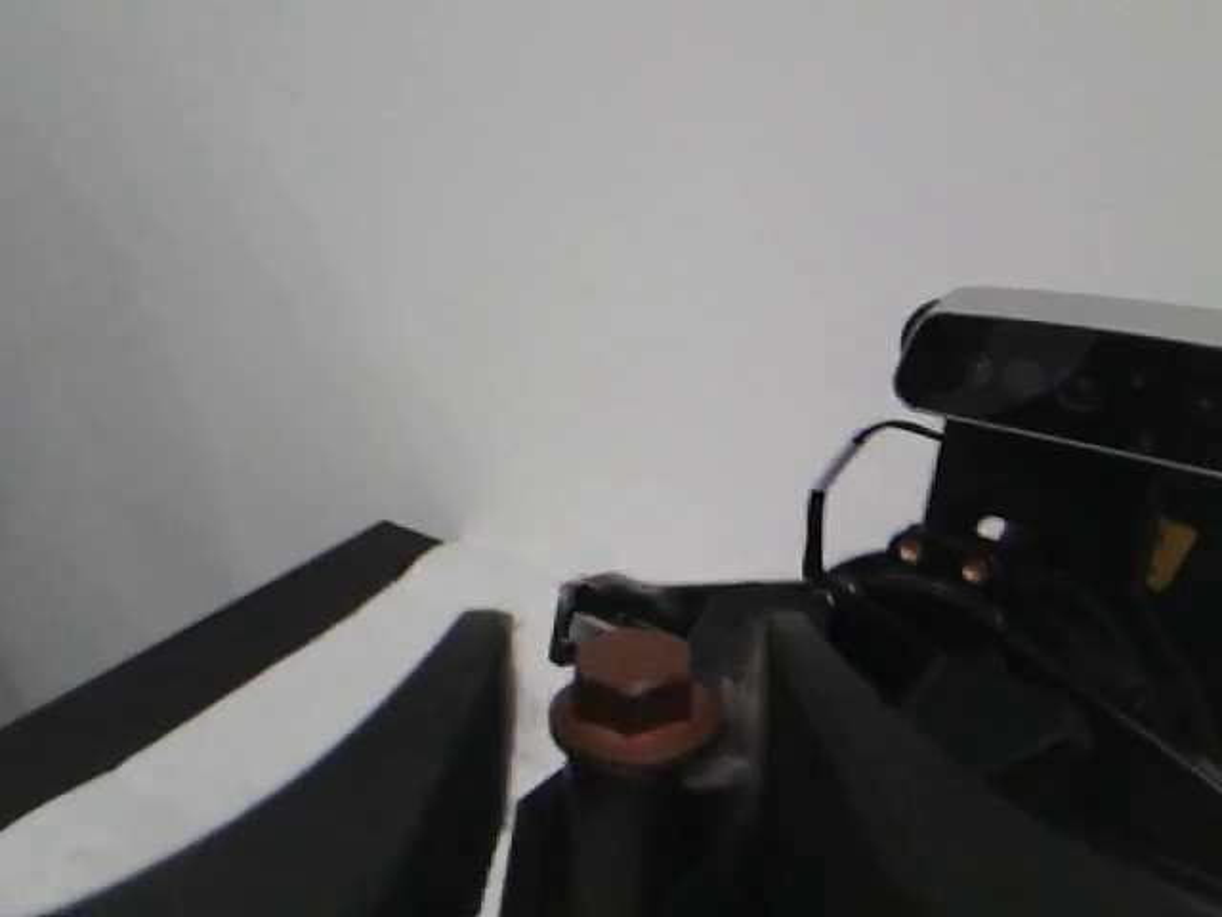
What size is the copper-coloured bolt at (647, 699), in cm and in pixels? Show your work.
Physical size ≈ 1.7 cm
Edge pixels: (566, 687), (715, 710)
Size in pixels = √((715 - 566)² + (710 - 687)²) = 151 px
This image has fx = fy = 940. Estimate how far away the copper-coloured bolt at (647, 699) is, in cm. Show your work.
Depth = focal length × physical size / size in pixels = 940 × 1.7 / 151 = 10.6 cm
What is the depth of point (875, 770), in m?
0.081
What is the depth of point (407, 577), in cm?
73.1
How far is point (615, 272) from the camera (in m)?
0.654
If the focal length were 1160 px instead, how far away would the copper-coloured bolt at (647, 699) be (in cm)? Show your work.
Depth = focal length × physical size / size in pixels = 1160 × 1.7 / 151 = 13.1 cm
